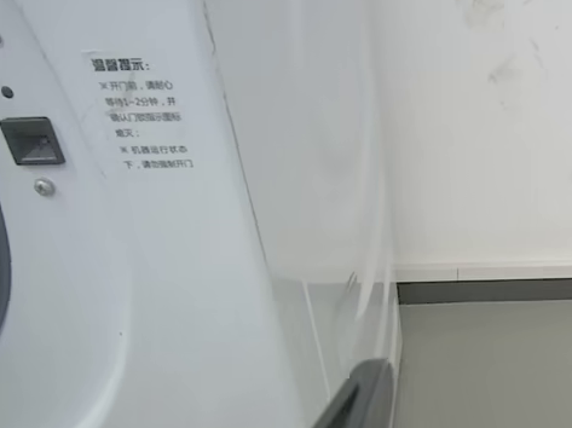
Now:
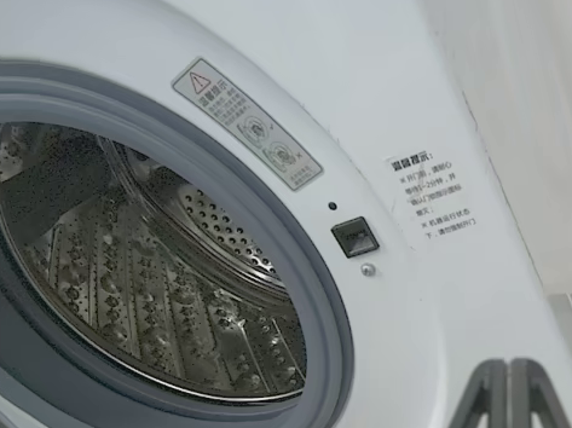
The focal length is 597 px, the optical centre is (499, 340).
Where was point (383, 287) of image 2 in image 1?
[62, 213]
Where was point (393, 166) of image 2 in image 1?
[94, 64]
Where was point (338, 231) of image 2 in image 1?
[9, 126]
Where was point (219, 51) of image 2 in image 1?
out of view
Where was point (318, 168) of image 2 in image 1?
out of view
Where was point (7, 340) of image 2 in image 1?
out of view
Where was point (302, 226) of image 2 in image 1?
out of view
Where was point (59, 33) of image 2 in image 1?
out of view
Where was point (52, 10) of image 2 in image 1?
out of view
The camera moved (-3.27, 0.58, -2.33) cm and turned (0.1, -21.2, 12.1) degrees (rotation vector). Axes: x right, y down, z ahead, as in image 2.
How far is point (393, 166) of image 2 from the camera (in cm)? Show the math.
Match in image 1: (94, 64)
Lens distortion: too large to triangulate
Depth by eye ≈ 31.0 cm
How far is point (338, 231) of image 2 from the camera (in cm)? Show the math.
Match in image 1: (9, 126)
Lens distortion: too large to triangulate
Depth by eye ≈ 35.9 cm
